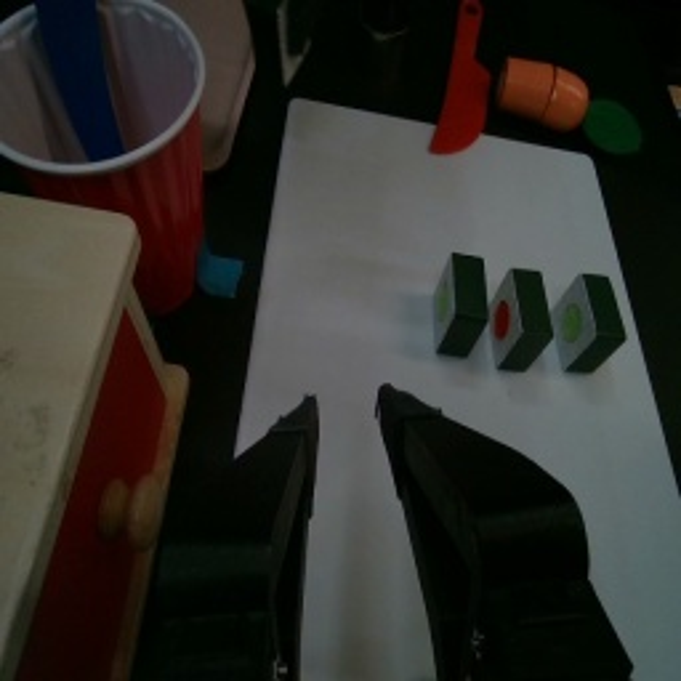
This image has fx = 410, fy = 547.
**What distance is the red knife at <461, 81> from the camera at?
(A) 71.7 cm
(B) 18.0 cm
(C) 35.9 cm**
(C)

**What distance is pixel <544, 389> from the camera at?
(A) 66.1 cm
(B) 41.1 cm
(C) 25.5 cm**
(C)

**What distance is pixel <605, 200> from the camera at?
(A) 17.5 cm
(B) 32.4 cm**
(B)

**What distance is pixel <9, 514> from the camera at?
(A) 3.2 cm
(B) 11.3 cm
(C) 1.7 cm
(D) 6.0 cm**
(B)

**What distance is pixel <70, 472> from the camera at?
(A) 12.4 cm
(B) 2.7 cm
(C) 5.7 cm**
(A)

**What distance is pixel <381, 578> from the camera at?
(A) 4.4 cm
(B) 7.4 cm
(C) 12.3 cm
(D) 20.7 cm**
(D)

